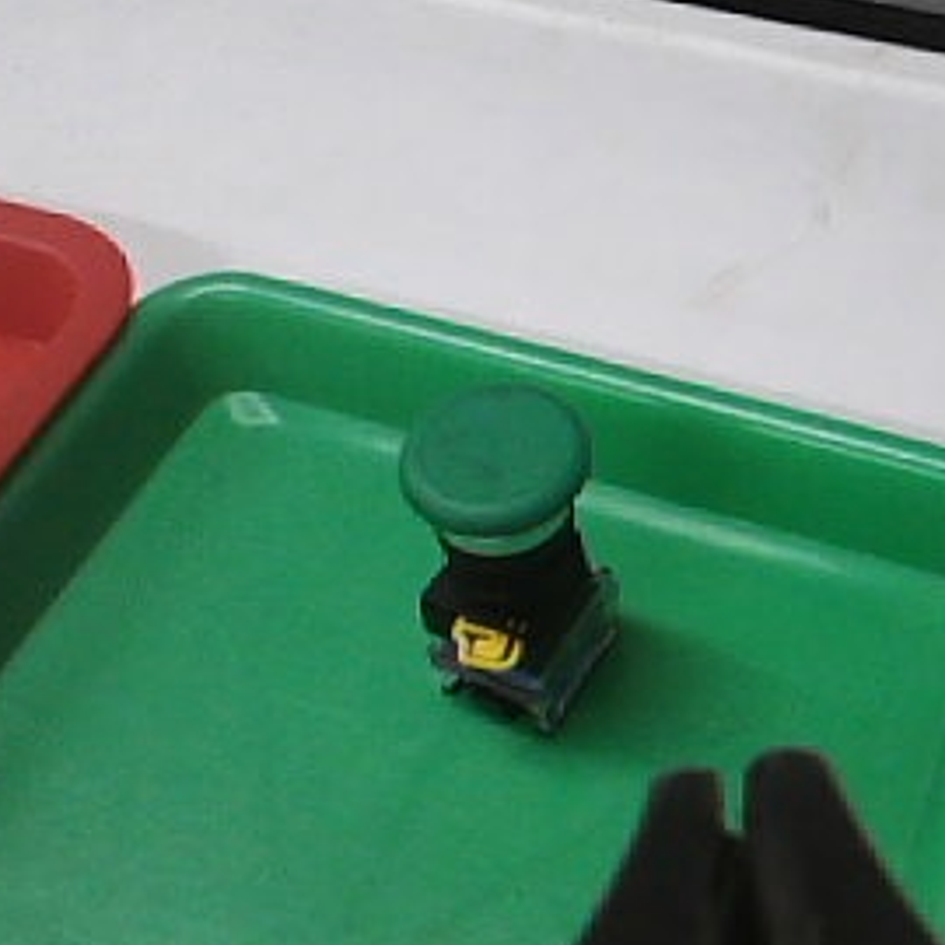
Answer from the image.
Is the breadth of the green button at (498, 456) smaller than 2 centimeters?
Options: No | Yes
Answer:
No
Compute the norm of the vector from the green tray at (218, 894) to the green button at (498, 456).
Options: 7.0 centimeters | 18.0 centimeters | 11.2 centimeters | 4.3 centimeters
Answer:
11.2 centimeters
